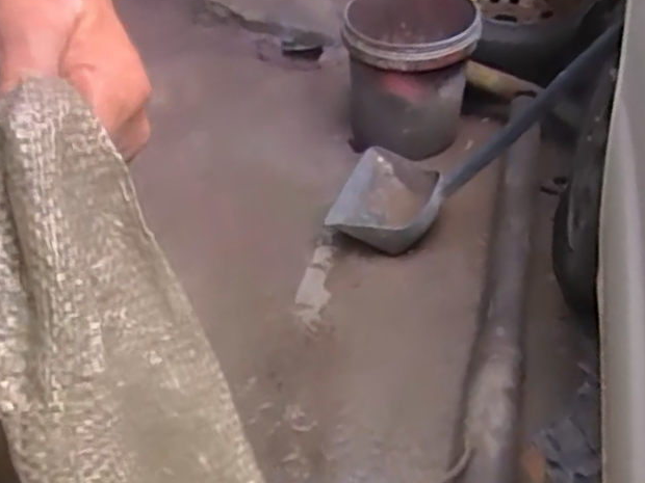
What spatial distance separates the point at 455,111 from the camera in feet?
5.321

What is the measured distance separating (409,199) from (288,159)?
0.627 metres

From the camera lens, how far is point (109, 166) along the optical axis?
0.817ft

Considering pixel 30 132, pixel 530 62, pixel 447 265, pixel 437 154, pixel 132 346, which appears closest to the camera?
pixel 30 132

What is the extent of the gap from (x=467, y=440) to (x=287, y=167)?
3.808 feet

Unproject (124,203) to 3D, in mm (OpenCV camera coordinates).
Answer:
(-74, -14, 254)

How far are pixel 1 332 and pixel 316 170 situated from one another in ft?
5.746

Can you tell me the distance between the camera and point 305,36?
2.043 meters

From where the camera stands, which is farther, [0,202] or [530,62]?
[530,62]

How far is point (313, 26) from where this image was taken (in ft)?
6.682

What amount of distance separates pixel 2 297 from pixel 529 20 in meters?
1.972

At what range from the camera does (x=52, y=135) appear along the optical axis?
0.228m

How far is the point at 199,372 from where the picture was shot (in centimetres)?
26.4

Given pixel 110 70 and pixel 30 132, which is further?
pixel 110 70

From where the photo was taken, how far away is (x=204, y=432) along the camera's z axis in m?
0.264

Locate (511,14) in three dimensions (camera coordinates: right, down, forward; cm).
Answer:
(53.2, -64.1, 197.6)

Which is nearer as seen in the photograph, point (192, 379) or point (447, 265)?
point (192, 379)

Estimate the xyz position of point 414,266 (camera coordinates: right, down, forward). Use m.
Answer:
(0.183, 0.051, 1.374)

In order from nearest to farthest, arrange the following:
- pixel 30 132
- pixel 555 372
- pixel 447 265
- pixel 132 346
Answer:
1. pixel 30 132
2. pixel 132 346
3. pixel 555 372
4. pixel 447 265

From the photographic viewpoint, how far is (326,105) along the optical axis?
200.0 centimetres

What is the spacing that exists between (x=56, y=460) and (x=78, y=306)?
1.94 inches

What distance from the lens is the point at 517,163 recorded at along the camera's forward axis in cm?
144.9

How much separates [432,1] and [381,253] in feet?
2.028
